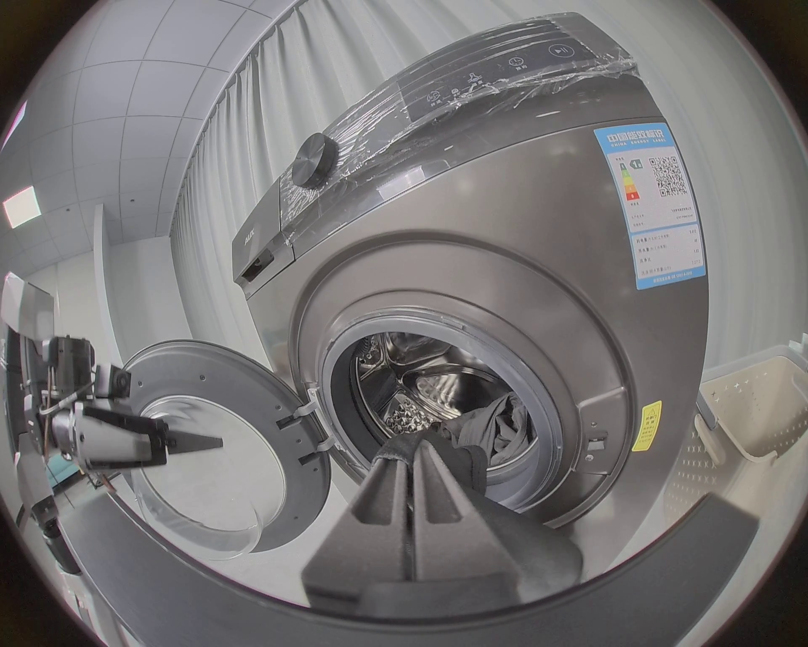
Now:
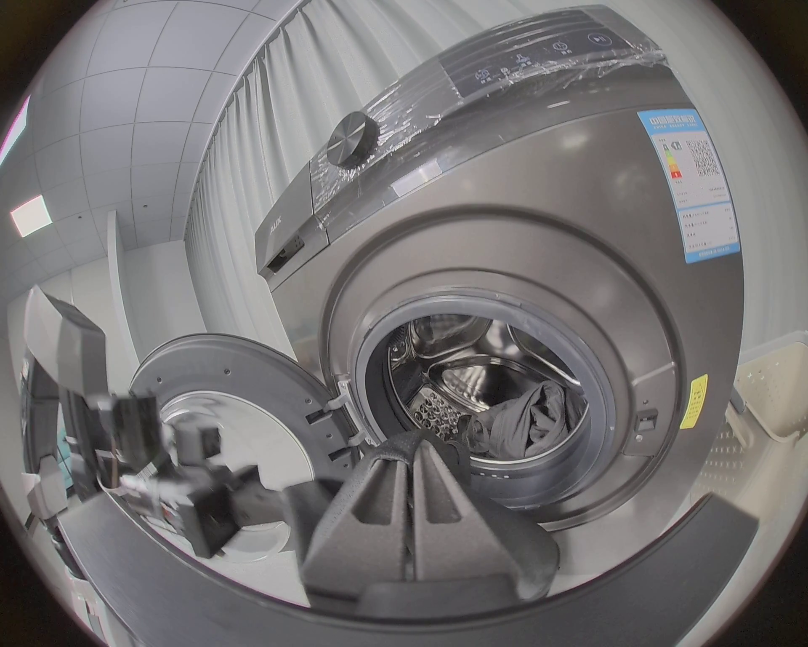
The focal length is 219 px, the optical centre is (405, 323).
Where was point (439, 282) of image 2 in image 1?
[392, 301]
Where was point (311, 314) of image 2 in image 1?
[281, 324]
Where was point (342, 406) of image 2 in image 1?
[312, 412]
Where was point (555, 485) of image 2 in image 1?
[514, 495]
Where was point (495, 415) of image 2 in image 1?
[463, 423]
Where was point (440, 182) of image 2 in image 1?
[389, 207]
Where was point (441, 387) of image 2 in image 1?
[415, 393]
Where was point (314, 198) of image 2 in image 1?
[282, 215]
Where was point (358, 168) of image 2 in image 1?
[318, 189]
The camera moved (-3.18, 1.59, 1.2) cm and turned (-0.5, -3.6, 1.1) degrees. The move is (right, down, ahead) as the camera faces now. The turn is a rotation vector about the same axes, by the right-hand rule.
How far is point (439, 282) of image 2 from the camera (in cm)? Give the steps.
Match in image 1: (392, 301)
Lens distortion: small
With the camera's turn undone = (392, 301) rotated by (0.5, 3.6, -1.1) degrees = (405, 299)
Parallax in x = 405 − 439 = -34 px
Pixels from centre = 405 − 405 = 0 px
Depth = (focal length × move right − pixels from centre × move ahead) ÷ parallax = (219 × (-3.18) − 0 × 1.2) ÷ (-34) = (-696.42 − 0) ÷ (-34) = -696.42 ÷ (-34) = 20.5 cm
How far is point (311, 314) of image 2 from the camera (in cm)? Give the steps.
Match in image 1: (281, 324)
Lens distortion: too large to triangulate
Depth by eye ≈ 31.4 cm
